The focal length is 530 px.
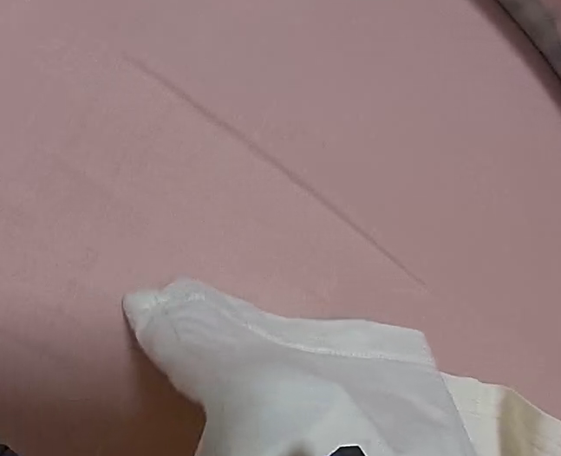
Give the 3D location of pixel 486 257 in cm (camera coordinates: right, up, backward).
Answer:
(11.8, -1.3, -29.0)

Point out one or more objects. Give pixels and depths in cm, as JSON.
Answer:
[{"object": "pink bedsheet", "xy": [4, 22], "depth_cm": 17.5}]

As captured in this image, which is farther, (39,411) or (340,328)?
(340,328)

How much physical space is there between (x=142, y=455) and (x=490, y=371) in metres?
0.192

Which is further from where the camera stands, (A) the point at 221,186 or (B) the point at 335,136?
(B) the point at 335,136

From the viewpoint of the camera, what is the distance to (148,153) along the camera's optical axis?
0.190 m

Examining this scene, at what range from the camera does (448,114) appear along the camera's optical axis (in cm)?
31.2

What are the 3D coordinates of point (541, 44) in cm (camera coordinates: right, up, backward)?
(25.0, 17.7, -44.1)

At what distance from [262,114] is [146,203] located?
2.79 inches

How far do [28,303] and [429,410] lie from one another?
15.1 cm

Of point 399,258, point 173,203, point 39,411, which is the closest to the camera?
point 39,411

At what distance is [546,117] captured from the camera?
0.408 meters

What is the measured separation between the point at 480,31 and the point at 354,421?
1.137 feet

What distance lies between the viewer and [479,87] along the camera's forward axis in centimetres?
34.9

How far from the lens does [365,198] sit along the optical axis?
9.64 inches

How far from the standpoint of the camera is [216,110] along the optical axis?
214mm

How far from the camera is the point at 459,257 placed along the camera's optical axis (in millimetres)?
275

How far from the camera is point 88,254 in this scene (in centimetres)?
16.6
